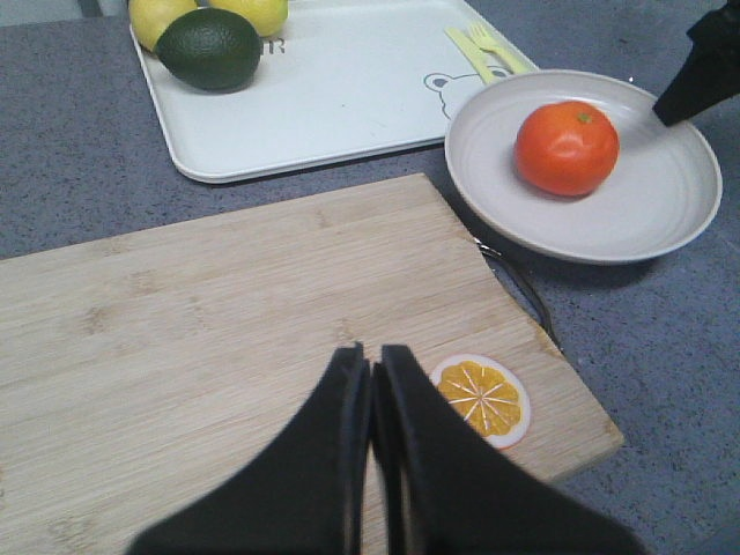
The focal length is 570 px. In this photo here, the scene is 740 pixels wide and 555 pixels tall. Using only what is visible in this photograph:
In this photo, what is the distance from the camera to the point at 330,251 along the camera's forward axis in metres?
0.381

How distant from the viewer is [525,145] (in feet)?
1.373

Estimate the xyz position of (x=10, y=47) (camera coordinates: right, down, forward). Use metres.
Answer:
(-0.330, -0.187, 0.523)

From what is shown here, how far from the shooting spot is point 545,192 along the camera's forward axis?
0.433m

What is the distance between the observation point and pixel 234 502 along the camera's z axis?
66 millimetres

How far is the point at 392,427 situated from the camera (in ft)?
0.317

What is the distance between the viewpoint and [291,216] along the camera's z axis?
0.398 metres

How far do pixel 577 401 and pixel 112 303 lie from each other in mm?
273

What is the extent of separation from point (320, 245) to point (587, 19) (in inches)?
21.15

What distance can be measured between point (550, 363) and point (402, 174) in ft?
0.660

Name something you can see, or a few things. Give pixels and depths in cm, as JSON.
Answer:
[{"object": "tray", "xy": [337, 104], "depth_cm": 51.8}, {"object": "yellow fork", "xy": [485, 47], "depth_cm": 61.6}, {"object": "wooden cutting board", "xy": [209, 313], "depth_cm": 33.5}, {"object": "plate", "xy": [659, 213], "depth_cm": 42.1}]

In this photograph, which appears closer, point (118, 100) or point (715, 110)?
point (118, 100)

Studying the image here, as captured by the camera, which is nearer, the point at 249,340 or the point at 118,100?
the point at 249,340

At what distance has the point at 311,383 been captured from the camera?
31.3 cm

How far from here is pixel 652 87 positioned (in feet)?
2.028

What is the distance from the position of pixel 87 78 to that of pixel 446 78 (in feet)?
1.098

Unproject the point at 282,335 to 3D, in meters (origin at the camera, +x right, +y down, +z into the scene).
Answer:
(-0.052, 0.049, 0.331)

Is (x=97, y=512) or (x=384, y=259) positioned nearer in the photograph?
(x=97, y=512)
